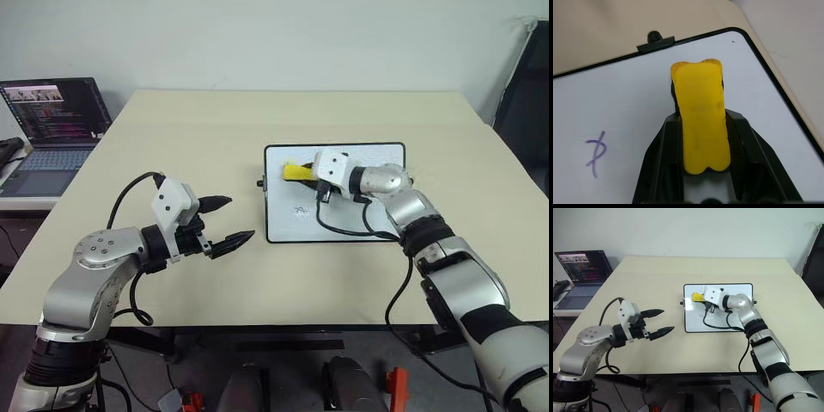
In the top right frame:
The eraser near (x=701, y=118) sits 3.5 in from the camera.
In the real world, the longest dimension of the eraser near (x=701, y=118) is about 2.4 in.
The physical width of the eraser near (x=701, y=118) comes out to 0.9 in.
